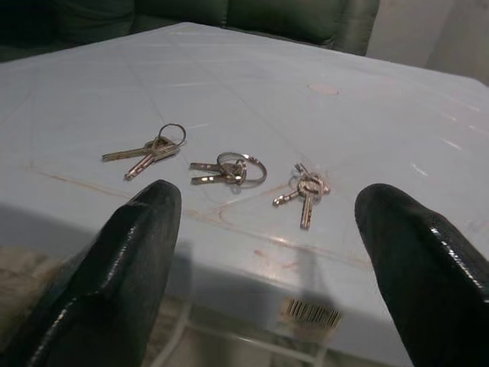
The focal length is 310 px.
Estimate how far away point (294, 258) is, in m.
0.18
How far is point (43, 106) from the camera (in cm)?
29.4
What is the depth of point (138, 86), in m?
0.38
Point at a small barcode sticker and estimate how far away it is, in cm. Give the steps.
Position in the image: (311, 321)
Endpoints: (280, 314), (336, 328)
Span in the image = sqrt((336 - 280)**2 + (328 - 314)**2) = 58 px
Real span ~ 3.1 cm
Depth = focal length * real span / span in the image = 310 * 3.1 / 58 = 16.6 cm
